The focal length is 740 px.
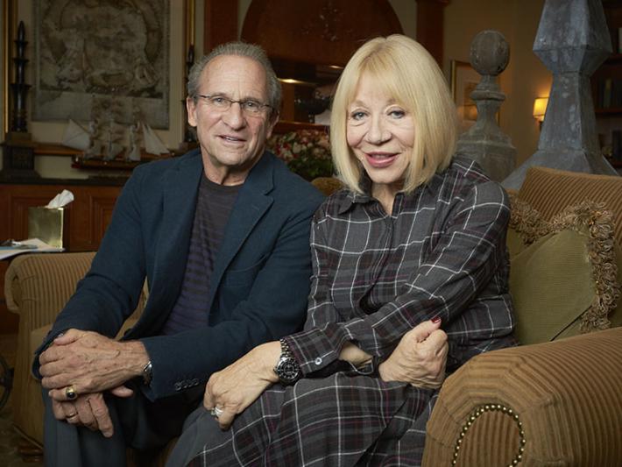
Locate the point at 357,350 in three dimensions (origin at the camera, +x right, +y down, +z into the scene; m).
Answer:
(0.09, 0.23, 1.49)

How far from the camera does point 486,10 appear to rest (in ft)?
26.8

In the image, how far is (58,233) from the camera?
2945mm

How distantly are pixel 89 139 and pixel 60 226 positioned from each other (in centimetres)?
281

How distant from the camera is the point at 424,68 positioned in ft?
5.24

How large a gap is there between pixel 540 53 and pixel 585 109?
0.28 meters

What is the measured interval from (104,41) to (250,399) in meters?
4.93

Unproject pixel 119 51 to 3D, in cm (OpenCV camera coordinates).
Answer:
(-150, -143, 584)

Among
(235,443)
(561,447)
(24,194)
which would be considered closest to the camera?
(561,447)

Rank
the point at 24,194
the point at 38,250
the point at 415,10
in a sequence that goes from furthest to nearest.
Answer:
1. the point at 415,10
2. the point at 24,194
3. the point at 38,250

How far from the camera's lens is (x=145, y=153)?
5883 millimetres

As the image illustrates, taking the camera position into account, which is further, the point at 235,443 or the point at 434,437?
the point at 235,443

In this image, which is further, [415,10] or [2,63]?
[415,10]

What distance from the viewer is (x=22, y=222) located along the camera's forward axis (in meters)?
5.06

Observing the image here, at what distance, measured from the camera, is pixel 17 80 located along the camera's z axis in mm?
5340

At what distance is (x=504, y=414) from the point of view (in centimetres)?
108

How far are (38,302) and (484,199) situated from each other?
1535 millimetres

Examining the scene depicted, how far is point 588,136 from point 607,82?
5110mm

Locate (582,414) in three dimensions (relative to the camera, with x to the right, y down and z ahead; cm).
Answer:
(39, 26, 107)

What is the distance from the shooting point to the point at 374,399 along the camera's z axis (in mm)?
1366

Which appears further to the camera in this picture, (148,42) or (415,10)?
(415,10)

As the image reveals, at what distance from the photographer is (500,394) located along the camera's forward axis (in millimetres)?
1079

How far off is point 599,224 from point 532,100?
278 inches
